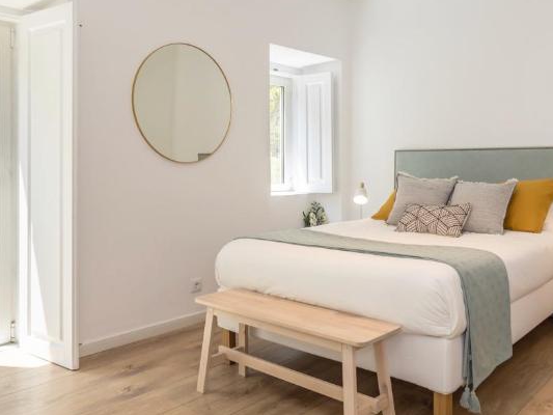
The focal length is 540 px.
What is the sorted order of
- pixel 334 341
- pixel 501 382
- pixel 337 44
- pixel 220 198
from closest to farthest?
pixel 334 341 < pixel 501 382 < pixel 220 198 < pixel 337 44

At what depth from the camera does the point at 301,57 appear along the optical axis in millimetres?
4964

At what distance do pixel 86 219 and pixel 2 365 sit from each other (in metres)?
0.92

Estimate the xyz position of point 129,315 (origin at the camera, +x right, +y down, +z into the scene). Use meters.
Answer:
(-0.94, 0.69, 3.67)

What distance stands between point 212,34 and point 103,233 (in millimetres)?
1645

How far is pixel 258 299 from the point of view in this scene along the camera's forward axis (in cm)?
279

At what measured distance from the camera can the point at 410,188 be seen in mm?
3905

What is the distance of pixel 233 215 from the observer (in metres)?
4.29

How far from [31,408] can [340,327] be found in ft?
5.05

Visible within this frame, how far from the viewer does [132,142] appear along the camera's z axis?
142 inches

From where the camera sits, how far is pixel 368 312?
7.93 ft

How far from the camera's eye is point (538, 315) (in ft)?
9.87

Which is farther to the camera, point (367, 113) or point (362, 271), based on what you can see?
point (367, 113)

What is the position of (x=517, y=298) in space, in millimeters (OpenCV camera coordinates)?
(1262, 472, 2729)

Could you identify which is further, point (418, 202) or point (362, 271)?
point (418, 202)

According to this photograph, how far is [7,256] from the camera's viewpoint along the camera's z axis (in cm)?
362

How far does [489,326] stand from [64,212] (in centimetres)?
232

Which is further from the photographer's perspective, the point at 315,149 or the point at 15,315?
the point at 315,149

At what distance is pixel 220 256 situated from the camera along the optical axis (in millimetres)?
3197

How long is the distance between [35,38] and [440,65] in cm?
307

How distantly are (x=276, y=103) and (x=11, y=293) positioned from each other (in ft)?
9.60

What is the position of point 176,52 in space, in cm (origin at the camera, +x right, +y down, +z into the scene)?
(-69, -110, 379)

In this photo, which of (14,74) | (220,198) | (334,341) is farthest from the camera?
(220,198)
